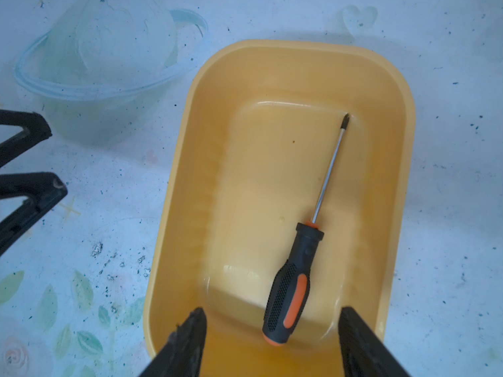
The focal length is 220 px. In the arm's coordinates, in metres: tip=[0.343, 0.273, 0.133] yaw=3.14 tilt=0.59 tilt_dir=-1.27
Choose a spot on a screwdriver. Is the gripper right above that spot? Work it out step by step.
Screwdriver: at (291, 283)
Where the gripper would land: (294, 262)
Error right in the image ≈ -0.003 m
Error up in the image ≈ -0.016 m
Image right, in the arm's axes = (cos(yaw), sin(yaw)) = (cos(3.14), sin(3.14)) = (-1.000, 0.002)
Image up, in the arm's axes = (-sin(yaw), cos(yaw)) = (-0.002, -1.000)
Move = error right × image right + error up × image up = -0.003 × (-1.000, 0.002) + (-0.016) × (-0.002, -1.000) = (0.003, 0.016) m
Target = tip + move = (0.343, 0.273) + (0.003, 0.016) = (0.346, 0.289) m
Length of the move = √(0.003² + 0.016²) = 0.016 m
Lined up (within 0.02 m)? 0.016 < 0.02, so yes
